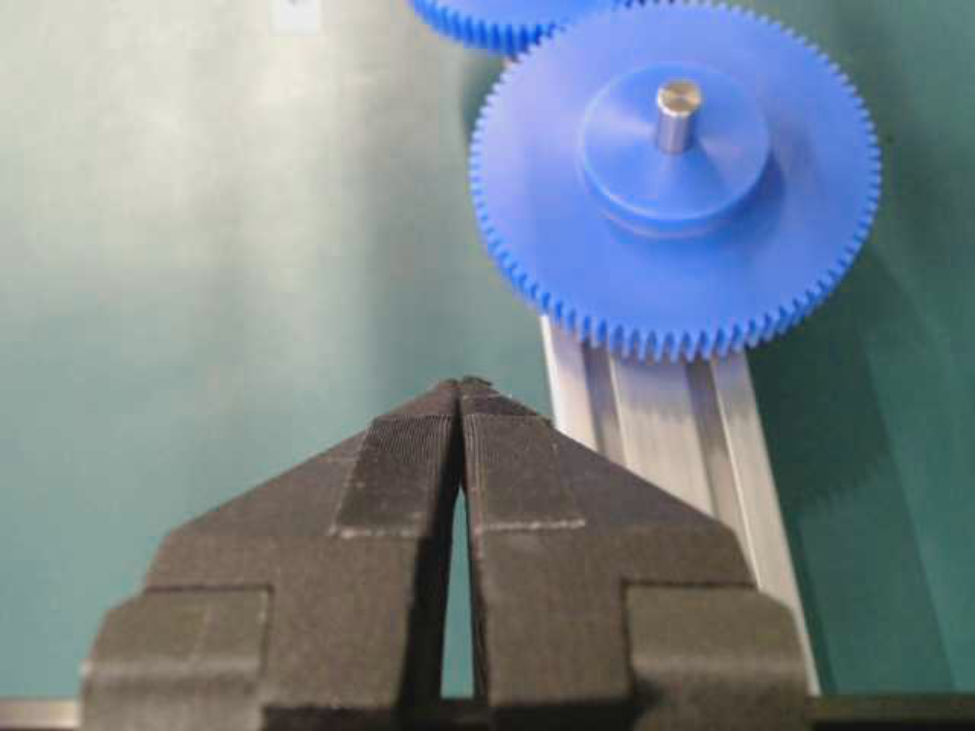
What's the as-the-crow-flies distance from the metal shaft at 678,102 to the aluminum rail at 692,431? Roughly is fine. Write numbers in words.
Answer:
four inches
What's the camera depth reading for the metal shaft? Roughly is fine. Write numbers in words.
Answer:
eleven inches
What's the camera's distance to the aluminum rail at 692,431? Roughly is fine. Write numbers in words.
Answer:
eleven inches
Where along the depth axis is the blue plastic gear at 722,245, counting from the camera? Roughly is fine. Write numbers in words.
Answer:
eleven inches
